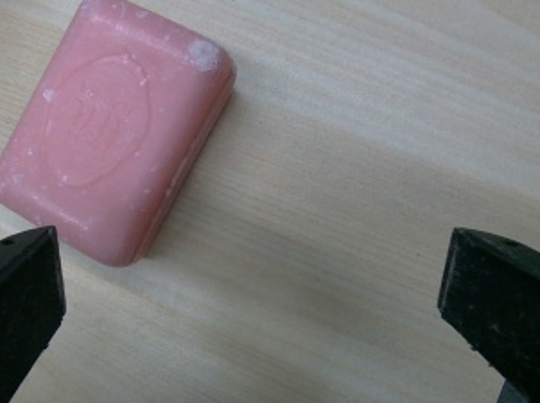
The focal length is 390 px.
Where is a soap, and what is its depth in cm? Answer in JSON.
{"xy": [131, 95], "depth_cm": 11.9}
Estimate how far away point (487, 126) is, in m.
0.13
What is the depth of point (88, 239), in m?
0.12
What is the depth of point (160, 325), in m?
0.14
